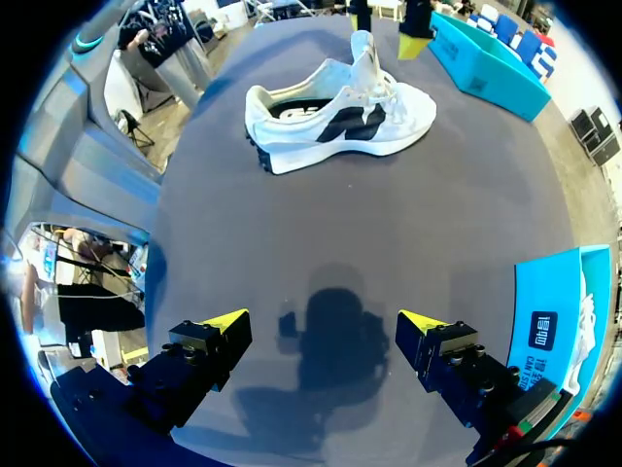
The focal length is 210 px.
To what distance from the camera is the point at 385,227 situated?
25.5 centimetres

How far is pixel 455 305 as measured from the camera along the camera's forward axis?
0.739 ft

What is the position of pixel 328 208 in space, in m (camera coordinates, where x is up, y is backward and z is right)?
(0.040, -0.265, 0.006)

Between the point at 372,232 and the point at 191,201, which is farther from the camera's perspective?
the point at 191,201

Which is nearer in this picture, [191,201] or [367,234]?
[367,234]

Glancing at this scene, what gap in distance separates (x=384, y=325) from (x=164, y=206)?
408 millimetres

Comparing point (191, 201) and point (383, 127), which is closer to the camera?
point (383, 127)

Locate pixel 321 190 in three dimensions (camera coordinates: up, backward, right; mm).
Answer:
(66, -272, -4)

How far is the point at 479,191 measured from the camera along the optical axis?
0.841 feet

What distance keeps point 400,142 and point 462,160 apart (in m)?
0.122

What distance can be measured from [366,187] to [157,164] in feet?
6.426

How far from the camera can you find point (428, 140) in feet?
0.921

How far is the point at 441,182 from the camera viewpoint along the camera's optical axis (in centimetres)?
26.3

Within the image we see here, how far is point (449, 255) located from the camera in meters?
0.240

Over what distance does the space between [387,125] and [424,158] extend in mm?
85

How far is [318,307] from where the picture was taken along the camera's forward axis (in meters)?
0.239

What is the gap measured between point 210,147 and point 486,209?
48.9cm

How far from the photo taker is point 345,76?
0.675 feet

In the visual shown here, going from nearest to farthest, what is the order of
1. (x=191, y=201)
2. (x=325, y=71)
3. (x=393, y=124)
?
(x=325, y=71) → (x=393, y=124) → (x=191, y=201)

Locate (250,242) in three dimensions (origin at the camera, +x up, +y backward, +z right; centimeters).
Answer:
(-0.5, -26.3, -10.0)

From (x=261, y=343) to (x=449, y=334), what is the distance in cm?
23.3

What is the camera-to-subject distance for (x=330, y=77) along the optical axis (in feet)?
0.676

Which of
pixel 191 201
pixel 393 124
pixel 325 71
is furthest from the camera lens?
pixel 191 201
